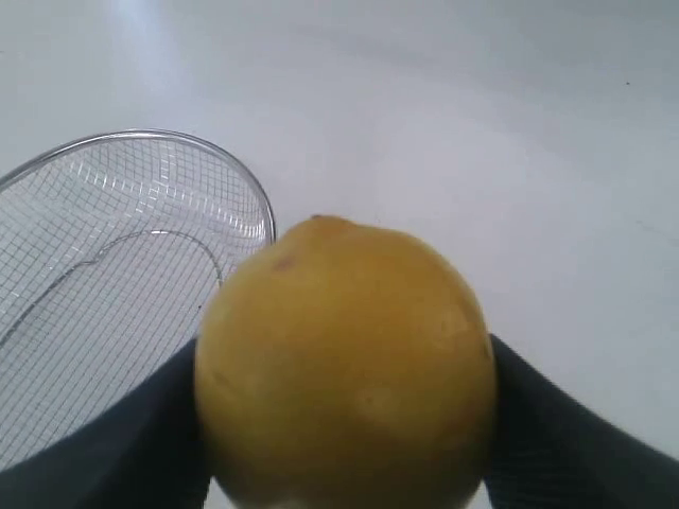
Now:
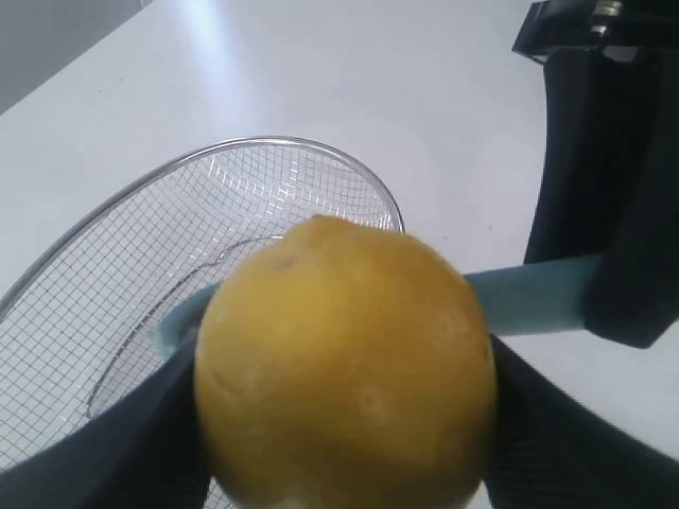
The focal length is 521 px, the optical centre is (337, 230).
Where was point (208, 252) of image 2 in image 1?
[85, 251]
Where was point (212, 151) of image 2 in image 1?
[75, 146]
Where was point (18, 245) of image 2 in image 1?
out of view
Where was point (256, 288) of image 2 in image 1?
moved
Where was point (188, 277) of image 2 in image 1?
[63, 277]
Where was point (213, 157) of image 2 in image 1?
[75, 155]
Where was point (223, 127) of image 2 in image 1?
[104, 110]
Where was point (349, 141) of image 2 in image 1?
[236, 124]
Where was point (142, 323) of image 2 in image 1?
[13, 329]
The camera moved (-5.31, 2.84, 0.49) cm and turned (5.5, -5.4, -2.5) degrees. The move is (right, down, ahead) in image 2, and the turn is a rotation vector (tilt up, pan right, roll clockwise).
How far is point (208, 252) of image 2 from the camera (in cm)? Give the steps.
Same point in image 1: (85, 251)
Lens distortion: small
Corrected for the turn = (85, 251) rotated by (-5.5, 5.4, 2.5) degrees = (140, 290)
Disparity in x = 140 - 208 = -68 px
Pixels from centre = 140 - 337 = -197 px
Depth = (focal length × move right - pixels from centre × move ahead) / disparity = (521 × (-5.31) - (-197) × 0.49) / (-68) = (-2766.51 - (-96.53)) / (-68) = -2669.98 / (-68) = 39.3 cm
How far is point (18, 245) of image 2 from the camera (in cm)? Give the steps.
Same point in image 1: out of view, so can't triangulate
Depth by eye ≈ 44.4 cm
